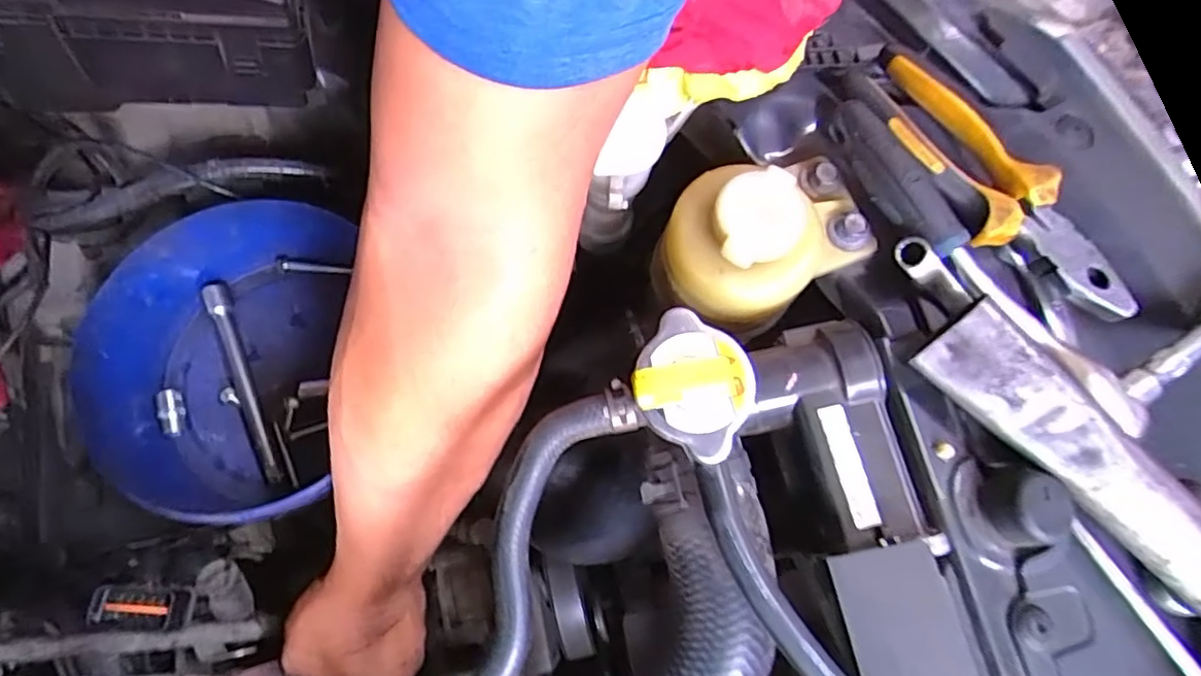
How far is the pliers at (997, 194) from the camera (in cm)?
31.4
